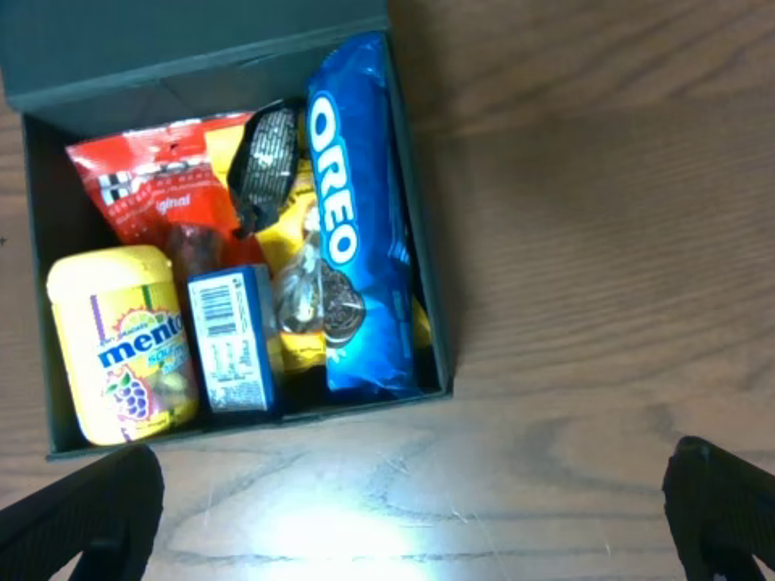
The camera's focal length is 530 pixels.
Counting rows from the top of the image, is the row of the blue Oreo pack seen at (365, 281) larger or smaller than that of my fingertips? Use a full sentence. The row number is smaller for the blue Oreo pack seen at (365, 281).
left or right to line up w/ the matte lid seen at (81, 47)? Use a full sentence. From the hand's current position, the matte lid seen at (81, 47) is to the left.
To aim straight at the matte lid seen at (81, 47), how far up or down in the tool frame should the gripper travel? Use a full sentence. Measured in the wrist cam image, the matte lid seen at (81, 47)'s vertical distance from the end effector's aim line is 73 mm up.
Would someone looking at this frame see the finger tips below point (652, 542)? No.
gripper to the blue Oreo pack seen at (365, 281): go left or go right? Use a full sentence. The side of the gripper that the blue Oreo pack seen at (365, 281) is on is the left.
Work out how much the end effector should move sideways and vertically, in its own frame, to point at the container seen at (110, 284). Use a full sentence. The sideways and vertical offset from the gripper's axis to the container seen at (110, 284) is 139 mm left and 28 mm down.
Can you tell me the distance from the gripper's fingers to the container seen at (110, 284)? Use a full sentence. The separation between the fingertips and the container seen at (110, 284) measures 205 mm.
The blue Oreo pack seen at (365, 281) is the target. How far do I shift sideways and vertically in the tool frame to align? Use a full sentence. In the end effector's frame, pointing the fingers straight at the blue Oreo pack seen at (365, 281) calls for a shift of 20 mm left and 25 mm down.
